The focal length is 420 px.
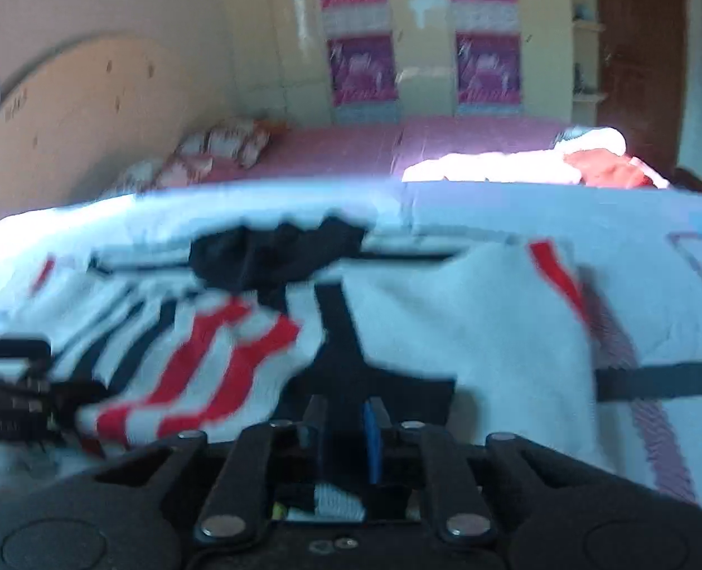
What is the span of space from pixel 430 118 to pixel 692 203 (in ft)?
5.256

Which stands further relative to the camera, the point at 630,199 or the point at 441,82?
the point at 441,82

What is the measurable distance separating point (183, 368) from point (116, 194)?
1.134m

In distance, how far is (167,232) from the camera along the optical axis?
0.404 meters

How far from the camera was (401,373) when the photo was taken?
0.624 feet

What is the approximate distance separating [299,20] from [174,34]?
0.769 meters

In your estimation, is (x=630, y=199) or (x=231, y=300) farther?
(x=630, y=199)

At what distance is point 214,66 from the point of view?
80.25 inches

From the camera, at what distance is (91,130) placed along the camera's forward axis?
1.189 m

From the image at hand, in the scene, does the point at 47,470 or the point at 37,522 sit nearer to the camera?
the point at 37,522

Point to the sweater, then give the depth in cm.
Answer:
(470,321), 21.6 cm

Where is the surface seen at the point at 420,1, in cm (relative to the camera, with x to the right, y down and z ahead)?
(38.5, -160.1, 191.1)

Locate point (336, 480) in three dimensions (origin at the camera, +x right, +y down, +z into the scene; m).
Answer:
(-0.005, 0.072, 0.140)

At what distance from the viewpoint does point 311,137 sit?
185.1cm

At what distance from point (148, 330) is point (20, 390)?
9.5 centimetres

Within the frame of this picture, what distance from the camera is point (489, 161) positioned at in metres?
1.152

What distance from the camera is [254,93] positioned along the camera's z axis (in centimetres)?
234.7

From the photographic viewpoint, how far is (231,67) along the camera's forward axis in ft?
7.263
